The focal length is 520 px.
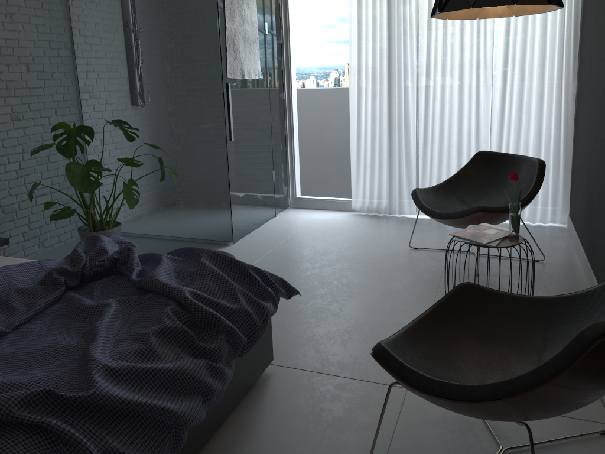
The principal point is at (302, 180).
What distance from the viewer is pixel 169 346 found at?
1591 mm

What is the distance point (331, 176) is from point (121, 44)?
2.23 m

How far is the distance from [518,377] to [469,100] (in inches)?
133

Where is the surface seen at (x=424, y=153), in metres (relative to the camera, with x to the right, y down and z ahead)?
(1.07, -0.23, 4.57)

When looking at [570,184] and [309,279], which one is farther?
[570,184]

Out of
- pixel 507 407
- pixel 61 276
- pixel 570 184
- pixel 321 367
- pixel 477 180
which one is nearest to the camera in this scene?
pixel 507 407

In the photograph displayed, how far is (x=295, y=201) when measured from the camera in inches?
206

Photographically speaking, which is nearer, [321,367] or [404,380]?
[404,380]

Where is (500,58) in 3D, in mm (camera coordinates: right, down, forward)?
(1625, -996, 4279)

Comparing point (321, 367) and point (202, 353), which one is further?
point (321, 367)

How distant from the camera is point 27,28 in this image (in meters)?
3.95

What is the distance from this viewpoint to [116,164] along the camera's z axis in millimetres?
4440

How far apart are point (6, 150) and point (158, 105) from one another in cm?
114

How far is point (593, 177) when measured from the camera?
3.21 metres

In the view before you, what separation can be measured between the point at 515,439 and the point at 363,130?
3.25 meters

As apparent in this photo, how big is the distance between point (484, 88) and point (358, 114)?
1.09 meters

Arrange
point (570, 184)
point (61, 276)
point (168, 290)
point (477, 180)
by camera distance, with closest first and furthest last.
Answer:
point (168, 290) < point (61, 276) < point (477, 180) < point (570, 184)

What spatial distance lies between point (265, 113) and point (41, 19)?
6.30 ft

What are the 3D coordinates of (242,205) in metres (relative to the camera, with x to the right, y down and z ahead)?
(-0.49, 0.21, 4.29)

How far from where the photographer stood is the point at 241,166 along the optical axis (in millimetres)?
4259

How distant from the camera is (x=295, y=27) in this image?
16.2 feet

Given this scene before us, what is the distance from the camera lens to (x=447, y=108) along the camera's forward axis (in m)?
4.49

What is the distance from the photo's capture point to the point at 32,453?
1152 millimetres
